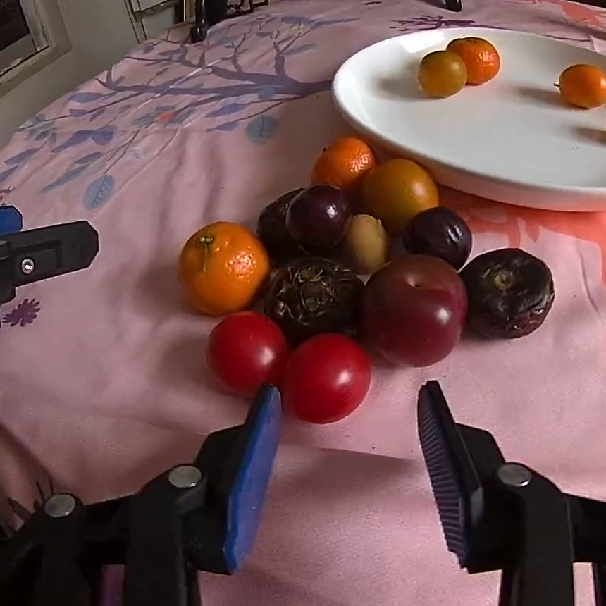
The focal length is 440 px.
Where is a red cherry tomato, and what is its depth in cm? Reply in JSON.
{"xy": [327, 376], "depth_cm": 13.8}
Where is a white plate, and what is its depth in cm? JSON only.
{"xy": [506, 141], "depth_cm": 25.3}
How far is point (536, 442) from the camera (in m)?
0.136
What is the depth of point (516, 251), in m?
0.171
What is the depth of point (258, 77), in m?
0.375
